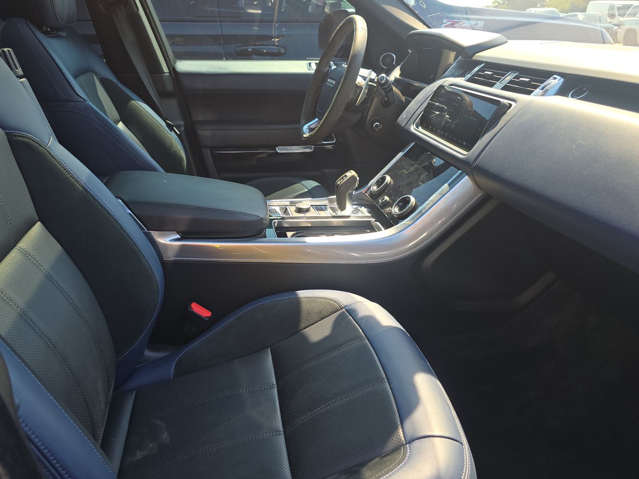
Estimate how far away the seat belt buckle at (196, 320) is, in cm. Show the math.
Endpoints: (197, 303), (183, 344)
Actual span: about 9.4 cm
Span in pixels = sqrt((197 - 183)^2 + (344 - 303)^2) = 43 px
Focal length: about 490 px
Distance from the camera = focal length * actual span / span in pixels = 490 * 9.4 / 43 = 107.1 cm
